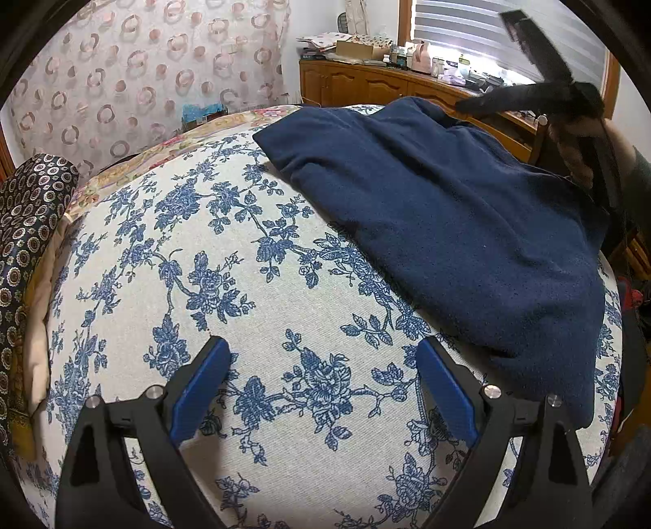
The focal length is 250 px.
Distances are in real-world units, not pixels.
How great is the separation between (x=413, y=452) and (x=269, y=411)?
7.1cm

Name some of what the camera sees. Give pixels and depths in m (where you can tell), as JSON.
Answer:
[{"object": "curtain", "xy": [143, 73]}, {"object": "dark patterned roll", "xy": [29, 228]}, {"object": "dark navy fleece garment", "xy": [460, 212], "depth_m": 0.157}]

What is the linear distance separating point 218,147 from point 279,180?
131 millimetres

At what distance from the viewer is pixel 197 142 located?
937mm

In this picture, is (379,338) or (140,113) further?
(140,113)

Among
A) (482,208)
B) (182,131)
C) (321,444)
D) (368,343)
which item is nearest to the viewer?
(321,444)

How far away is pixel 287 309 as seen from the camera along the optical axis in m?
0.137

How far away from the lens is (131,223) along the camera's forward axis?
18.9 centimetres

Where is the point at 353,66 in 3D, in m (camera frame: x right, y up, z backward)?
(0.199, 1.351, -1.247)

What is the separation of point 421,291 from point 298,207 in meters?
0.112

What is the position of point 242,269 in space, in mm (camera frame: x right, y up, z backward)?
(-52, 0, -155)

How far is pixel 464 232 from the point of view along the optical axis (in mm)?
147

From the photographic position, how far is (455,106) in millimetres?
212

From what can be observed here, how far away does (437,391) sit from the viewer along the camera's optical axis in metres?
0.087

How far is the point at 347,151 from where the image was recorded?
0.644 ft

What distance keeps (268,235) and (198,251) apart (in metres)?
0.053

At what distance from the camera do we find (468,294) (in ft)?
0.391

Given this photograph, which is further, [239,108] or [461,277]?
[239,108]
